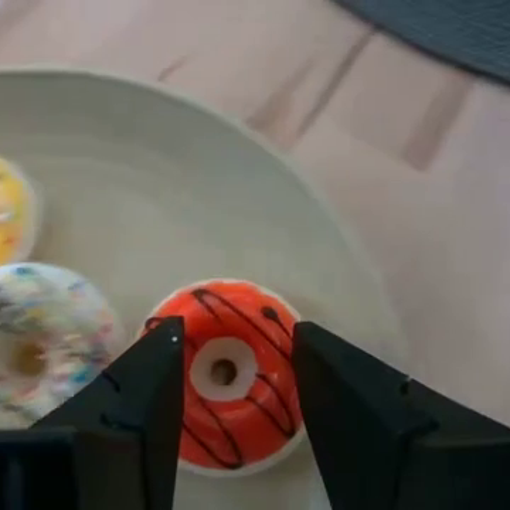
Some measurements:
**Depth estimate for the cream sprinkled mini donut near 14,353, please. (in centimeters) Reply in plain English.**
Looks like 10.9 cm.

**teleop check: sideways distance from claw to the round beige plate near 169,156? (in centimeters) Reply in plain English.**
Something like 2.1 cm to the left.

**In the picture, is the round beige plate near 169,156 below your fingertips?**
No.

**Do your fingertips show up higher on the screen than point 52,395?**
Yes.

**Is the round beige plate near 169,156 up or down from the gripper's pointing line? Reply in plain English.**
It's up in the gripper's frame.

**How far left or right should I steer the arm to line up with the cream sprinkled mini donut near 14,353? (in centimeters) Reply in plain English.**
Maybe 5.5 cm to the left.

